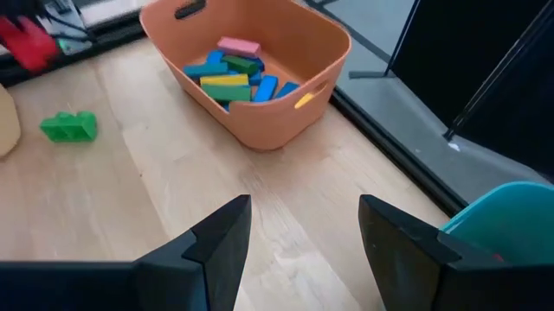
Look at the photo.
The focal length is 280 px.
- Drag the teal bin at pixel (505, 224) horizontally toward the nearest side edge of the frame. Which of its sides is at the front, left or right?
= right
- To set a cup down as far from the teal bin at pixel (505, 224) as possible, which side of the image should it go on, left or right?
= left
